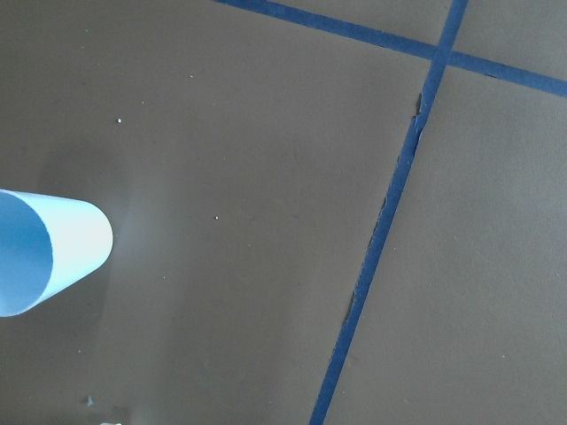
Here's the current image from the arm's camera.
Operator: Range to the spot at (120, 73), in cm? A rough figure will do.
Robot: About 31 cm.
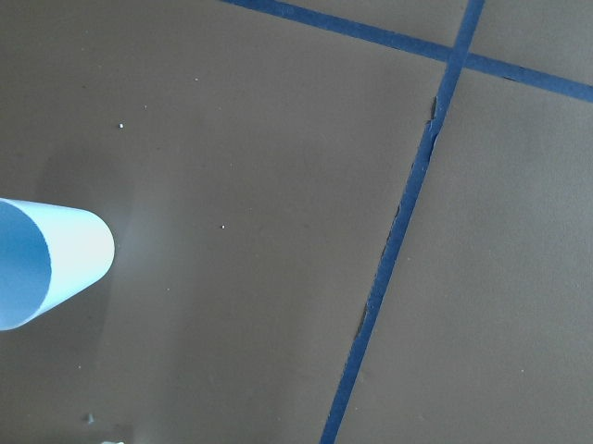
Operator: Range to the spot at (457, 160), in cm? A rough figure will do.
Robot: About 29 cm.
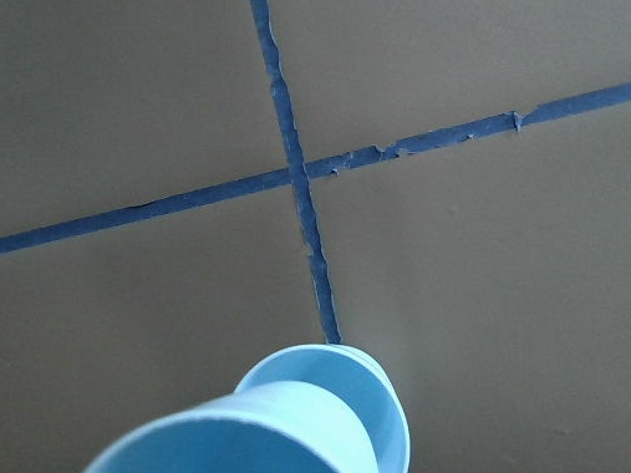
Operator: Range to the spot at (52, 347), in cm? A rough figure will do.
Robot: About 35 cm.
